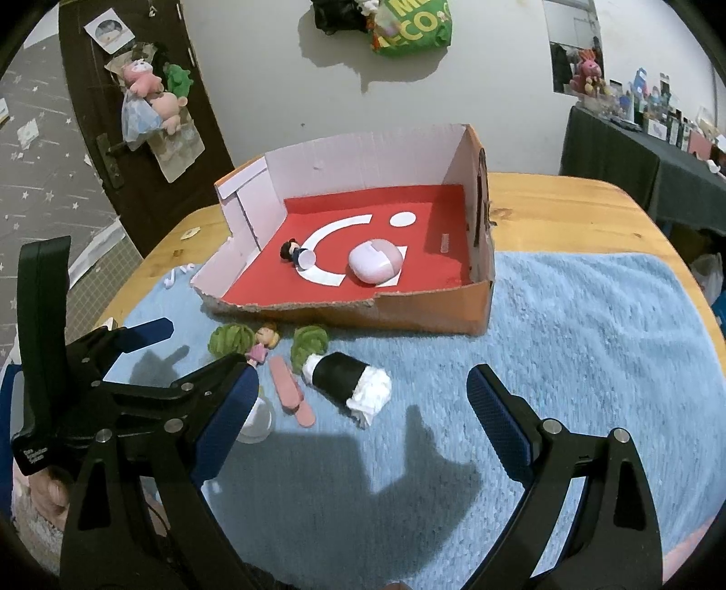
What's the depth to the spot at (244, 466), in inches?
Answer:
6.3
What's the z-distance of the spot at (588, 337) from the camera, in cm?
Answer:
16.5
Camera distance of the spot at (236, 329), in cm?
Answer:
21.8
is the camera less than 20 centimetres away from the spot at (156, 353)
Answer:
No.
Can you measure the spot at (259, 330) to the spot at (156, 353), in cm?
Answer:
16.2
